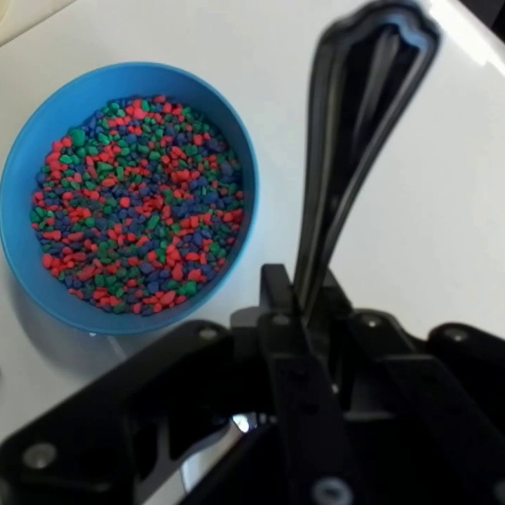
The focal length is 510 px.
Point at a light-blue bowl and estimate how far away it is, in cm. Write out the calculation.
Location: (127, 79)
Edges: (70, 325), (184, 71)
Size in the image = √((184 − 70)² + (325 − 71)²) = 278 px
Real size ≈ 17.5 cm
Depth = focal length × real size / size in the image = 510 × 17.5 / 278 = 32.1 cm
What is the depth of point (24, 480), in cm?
7.9
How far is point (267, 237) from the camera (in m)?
0.363
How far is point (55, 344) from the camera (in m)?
0.393
